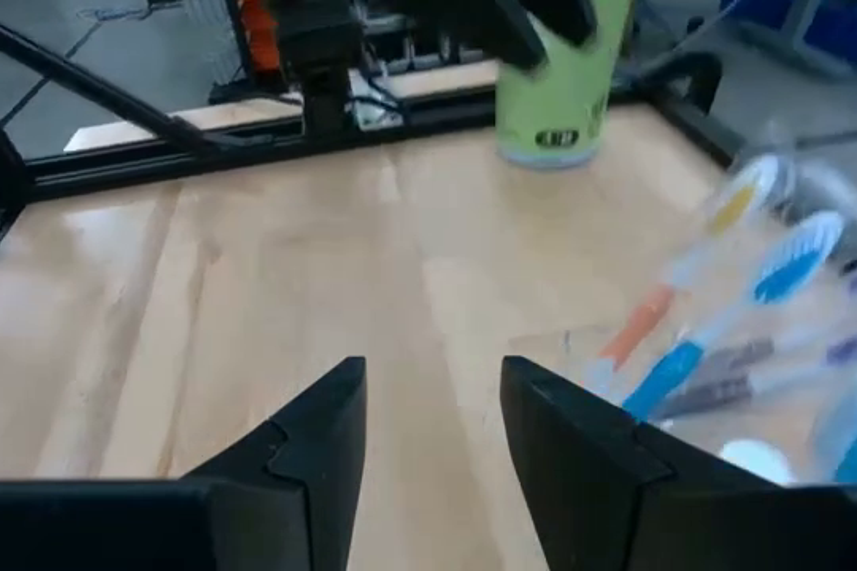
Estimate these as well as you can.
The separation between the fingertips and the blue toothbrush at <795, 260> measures 12.1 cm.
